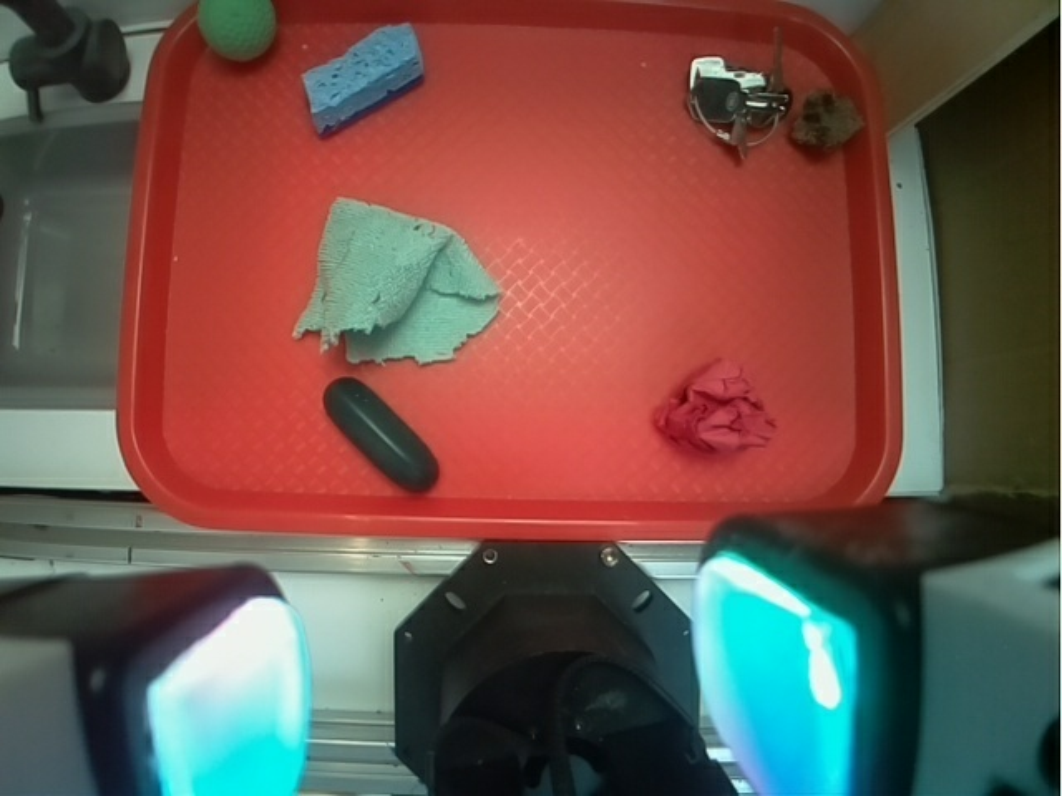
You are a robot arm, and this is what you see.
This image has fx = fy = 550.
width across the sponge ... 3.0 centimeters
